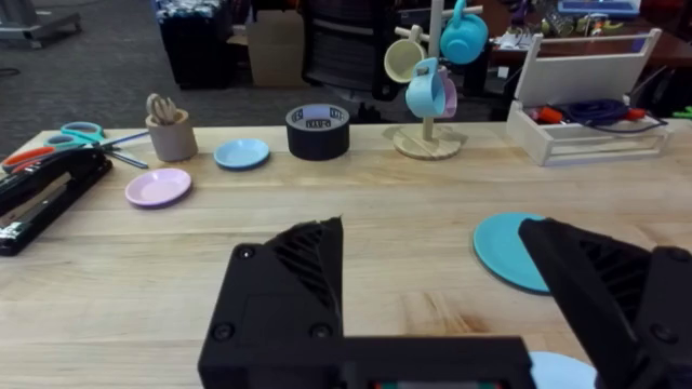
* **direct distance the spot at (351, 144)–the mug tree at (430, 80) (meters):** 0.162
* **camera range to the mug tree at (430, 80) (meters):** 0.498
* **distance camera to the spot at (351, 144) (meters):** 0.610
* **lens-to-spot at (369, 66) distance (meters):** 1.509
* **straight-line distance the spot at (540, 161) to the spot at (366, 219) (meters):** 0.272
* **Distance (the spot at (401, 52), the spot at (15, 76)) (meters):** 3.718
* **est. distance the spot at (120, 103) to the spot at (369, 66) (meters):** 1.908
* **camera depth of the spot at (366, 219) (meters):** 0.461
